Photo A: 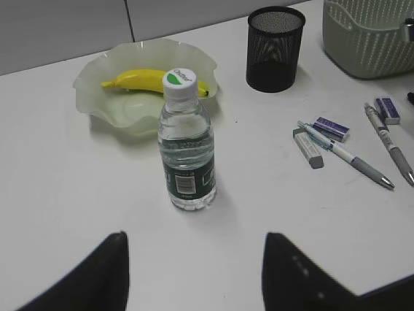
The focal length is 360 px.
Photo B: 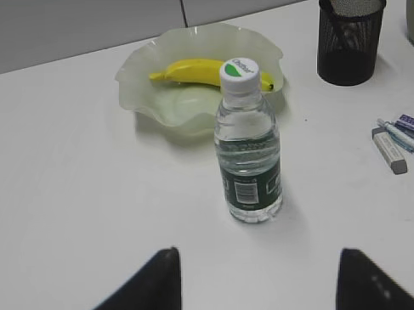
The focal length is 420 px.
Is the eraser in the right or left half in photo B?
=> right
